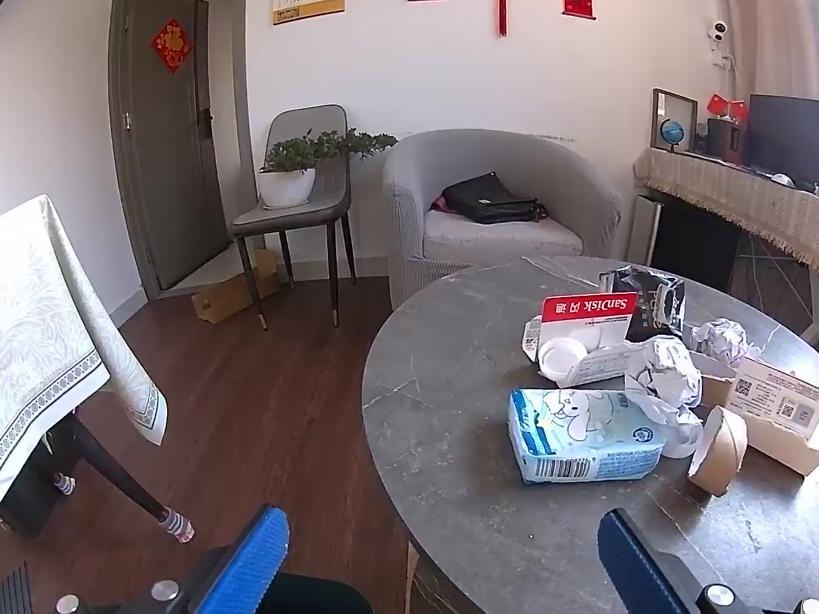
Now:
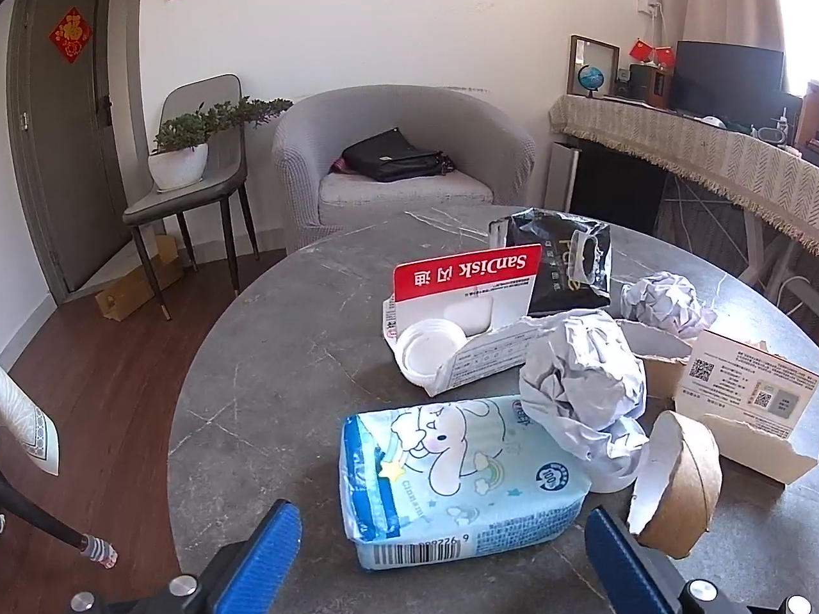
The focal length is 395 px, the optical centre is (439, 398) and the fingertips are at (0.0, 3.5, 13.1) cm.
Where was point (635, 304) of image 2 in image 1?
[700, 341]
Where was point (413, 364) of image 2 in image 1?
[551, 366]
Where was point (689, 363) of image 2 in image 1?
[735, 382]
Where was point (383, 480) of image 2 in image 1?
[539, 428]
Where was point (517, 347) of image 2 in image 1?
[618, 362]
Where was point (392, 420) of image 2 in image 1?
[543, 395]
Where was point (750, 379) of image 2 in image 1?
[777, 395]
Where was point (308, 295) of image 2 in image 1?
[457, 314]
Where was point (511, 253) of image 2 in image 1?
[617, 297]
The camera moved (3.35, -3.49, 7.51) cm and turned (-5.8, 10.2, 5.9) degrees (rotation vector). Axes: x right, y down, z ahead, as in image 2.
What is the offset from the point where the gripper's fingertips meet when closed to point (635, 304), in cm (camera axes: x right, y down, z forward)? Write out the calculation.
In image 1: (700, 341)
Lens distortion: too large to triangulate
Depth: about 21.1 cm
Right of the camera: about 11.8 cm
Down from the camera: about -5.7 cm
Offset = (right, down, depth) - fingertips = (11.8, -5.7, 21.1) - (0.0, 3.5, 13.1) = (11.8, -9.2, 8.0) cm
Between the fingers? no
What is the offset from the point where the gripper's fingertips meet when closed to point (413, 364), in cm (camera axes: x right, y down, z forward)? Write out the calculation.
In image 1: (551, 366)
Lens distortion: small
Without the rotation = (551, 366) rotated by (5.8, -10.2, -5.9) degrees = (473, 319)
Shift in x = 473 - 413 = 60 px
Pixels from centre = 473 - 439 = 34 px
Depth = (focal length * move right - pixels from centre * move ahead) / shift = (395 * 3.35 - 34 * 7.51) / 60 = (1323.25 - 255.34) / 60 = 1067.91 / 60 = 17.8 cm
Right of the camera = (x - centre x) * depth / focal length = (413 - 439) * 17.8 / 395 = -1.2 cm
Down from the camera = (y - centre y) * depth / focal length = (364 - 398) * 17.8 / 395 = -1.5 cm
Offset = (right, down, depth) - fingertips = (-1.2, -1.5, 17.8) - (0.0, 3.5, 13.1) = (-1.2, -5.0, 4.7) cm
Between the fingers? no
